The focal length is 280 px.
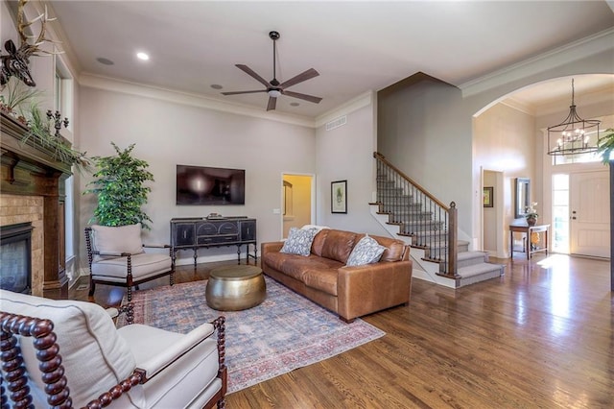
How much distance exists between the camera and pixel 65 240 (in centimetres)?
439

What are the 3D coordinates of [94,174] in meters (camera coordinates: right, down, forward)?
(-3.64, -0.52, 4.80)

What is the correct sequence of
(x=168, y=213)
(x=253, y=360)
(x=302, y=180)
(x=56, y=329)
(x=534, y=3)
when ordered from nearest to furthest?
(x=56, y=329) → (x=253, y=360) → (x=534, y=3) → (x=168, y=213) → (x=302, y=180)

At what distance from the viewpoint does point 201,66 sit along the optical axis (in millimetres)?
4711

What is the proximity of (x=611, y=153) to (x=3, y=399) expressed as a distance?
19.8ft

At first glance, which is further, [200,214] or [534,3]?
[200,214]

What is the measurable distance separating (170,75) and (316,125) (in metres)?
3.74

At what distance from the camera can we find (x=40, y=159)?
2.46 meters

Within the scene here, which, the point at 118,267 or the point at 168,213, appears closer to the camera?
the point at 118,267

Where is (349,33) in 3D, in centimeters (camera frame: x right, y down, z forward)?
(58, -231, 378)

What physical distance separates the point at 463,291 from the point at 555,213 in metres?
5.44

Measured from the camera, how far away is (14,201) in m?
2.38

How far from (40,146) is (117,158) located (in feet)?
8.13

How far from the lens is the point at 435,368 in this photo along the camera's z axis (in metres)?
2.26

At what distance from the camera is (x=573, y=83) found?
601 cm

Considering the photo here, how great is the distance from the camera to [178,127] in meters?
5.80

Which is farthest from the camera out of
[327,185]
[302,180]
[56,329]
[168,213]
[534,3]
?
[302,180]

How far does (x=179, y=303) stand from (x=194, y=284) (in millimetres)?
874

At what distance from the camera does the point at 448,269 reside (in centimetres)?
448

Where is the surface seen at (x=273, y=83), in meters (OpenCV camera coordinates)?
(-0.44, -1.62, 3.74)

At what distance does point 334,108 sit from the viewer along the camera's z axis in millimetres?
6809

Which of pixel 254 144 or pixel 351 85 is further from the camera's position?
pixel 254 144

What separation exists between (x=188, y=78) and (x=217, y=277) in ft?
12.6
